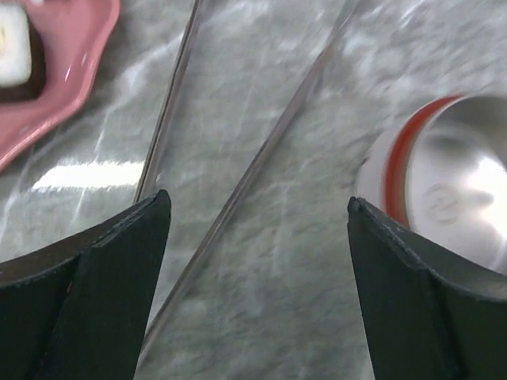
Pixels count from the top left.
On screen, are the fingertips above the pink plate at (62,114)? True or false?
False
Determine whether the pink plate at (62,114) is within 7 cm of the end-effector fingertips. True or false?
False
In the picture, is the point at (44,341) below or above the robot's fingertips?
Below
